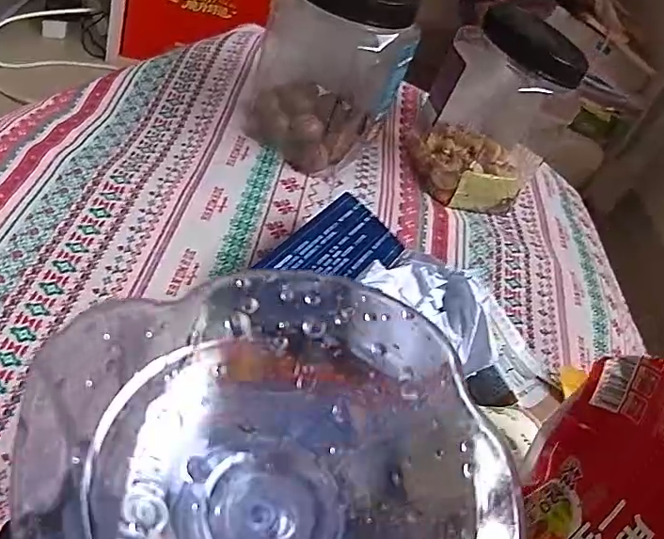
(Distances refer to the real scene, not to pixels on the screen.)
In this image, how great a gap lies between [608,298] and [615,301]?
0.64 inches

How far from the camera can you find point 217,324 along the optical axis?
0.088 meters

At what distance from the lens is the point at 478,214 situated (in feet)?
1.693

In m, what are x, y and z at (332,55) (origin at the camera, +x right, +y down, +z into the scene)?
(0.005, -0.152, 0.392)

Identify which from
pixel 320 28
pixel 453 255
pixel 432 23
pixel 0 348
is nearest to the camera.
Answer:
pixel 0 348

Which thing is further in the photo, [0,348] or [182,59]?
[182,59]

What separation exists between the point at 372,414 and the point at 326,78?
14.23 inches

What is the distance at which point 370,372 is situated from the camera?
0.088m

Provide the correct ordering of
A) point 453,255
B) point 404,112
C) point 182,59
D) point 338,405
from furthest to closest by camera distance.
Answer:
point 404,112 → point 182,59 → point 453,255 → point 338,405

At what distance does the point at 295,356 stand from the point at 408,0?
0.364 m

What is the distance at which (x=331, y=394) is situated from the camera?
8.6cm

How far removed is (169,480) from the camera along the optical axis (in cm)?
7.4

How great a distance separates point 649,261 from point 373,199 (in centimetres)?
85.8

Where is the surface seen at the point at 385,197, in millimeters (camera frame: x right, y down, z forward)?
(45, -60, 478)

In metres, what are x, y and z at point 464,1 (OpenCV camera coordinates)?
(0.322, -0.600, 1.189)

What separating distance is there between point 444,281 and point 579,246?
26.5 centimetres

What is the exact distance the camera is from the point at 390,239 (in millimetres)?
386

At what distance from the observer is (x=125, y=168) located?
1.326 ft

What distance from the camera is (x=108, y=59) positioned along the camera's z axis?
37.49 inches

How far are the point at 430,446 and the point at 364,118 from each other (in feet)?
1.295

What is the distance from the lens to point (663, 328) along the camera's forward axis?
3.213 ft

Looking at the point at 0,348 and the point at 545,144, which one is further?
the point at 545,144

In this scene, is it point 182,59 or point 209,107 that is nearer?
point 209,107
